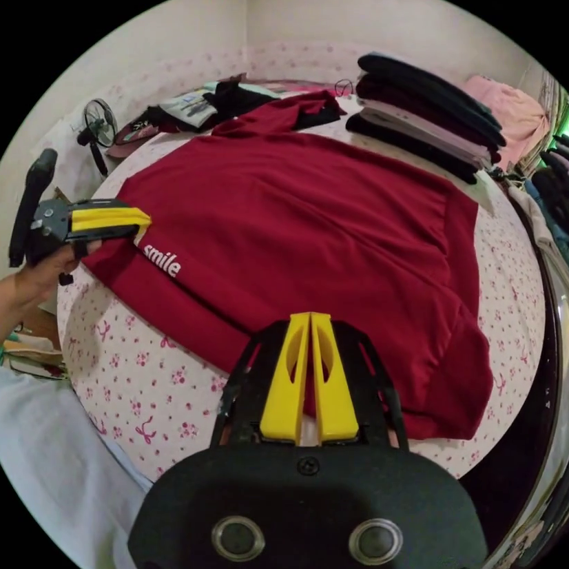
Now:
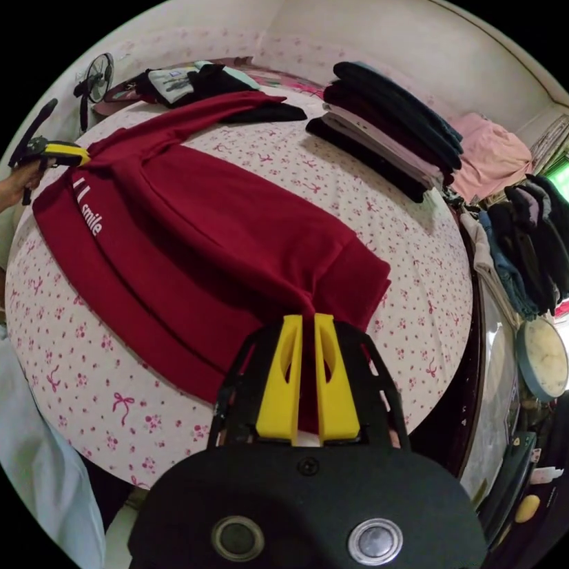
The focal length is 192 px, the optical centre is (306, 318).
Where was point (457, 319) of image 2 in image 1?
[534, 300]
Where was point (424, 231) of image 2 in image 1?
[488, 214]
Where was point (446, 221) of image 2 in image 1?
[498, 198]
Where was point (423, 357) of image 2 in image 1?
[517, 346]
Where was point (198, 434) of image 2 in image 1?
hidden
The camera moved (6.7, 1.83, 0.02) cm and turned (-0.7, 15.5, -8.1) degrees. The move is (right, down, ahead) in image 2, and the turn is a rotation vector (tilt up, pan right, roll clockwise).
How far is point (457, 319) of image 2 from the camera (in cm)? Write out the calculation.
Same point in image 1: (534, 300)
Lens distortion: too large to triangulate
Depth ≈ 29.9 cm
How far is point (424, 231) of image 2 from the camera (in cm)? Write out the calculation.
Same point in image 1: (488, 214)
Lens distortion: too large to triangulate
Depth ≈ 34.6 cm
